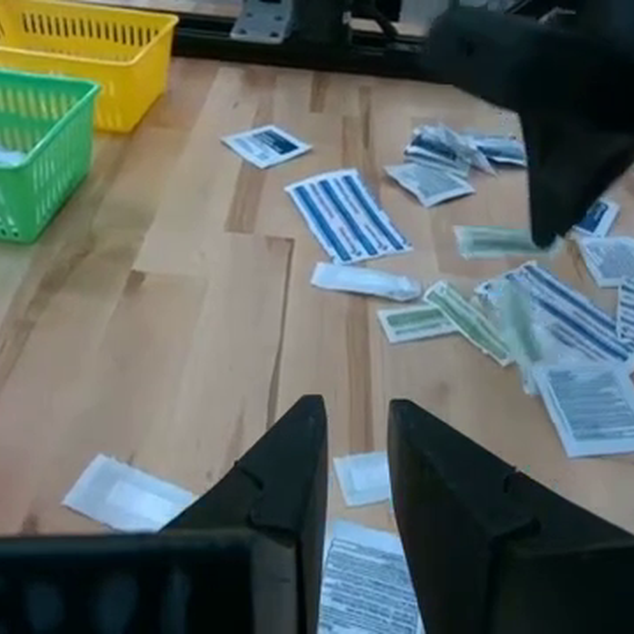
Question: What's the remaining forward stroke to the plain white oblong packet seen at (333,275)? Answer in centimeters.
Answer: 21.7

